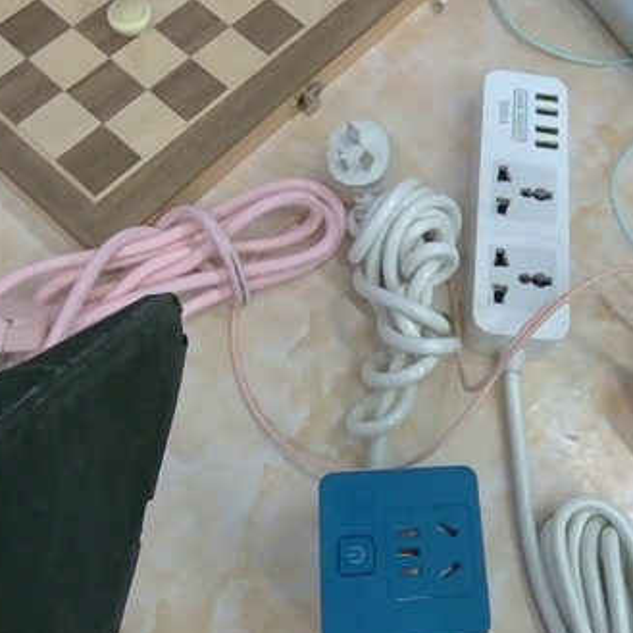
I need the image direction: is the white power strip seen at <524, 199> up or down from the blue power strip seen at <399, 516> in this shot?
[a] down
[b] up
b
The blue power strip seen at <399, 516> stays where it is. Does the white power strip seen at <524, 199> need to be moved left or right to reach it?
[a] left
[b] right
a
Tell me whether the blue power strip seen at <399, 516> has to head closer to the camera or farther from the camera to reach the white power strip seen at <524, 199>.
[a] farther
[b] closer
a
Given a 0.089 m finger opening, is the white power strip seen at <524, 199> too wide?
[a] No
[b] Yes
a
